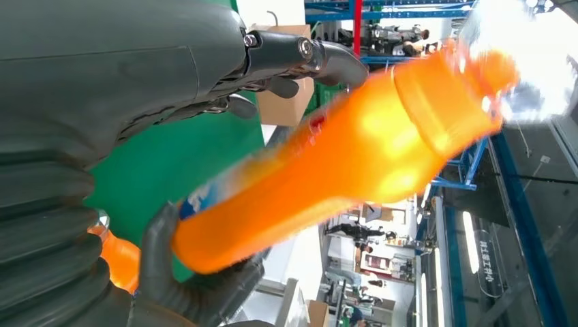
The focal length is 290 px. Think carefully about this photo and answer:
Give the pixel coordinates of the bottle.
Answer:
(328,171)

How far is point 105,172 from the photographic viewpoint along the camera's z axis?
0.374 m

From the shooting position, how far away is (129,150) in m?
0.411
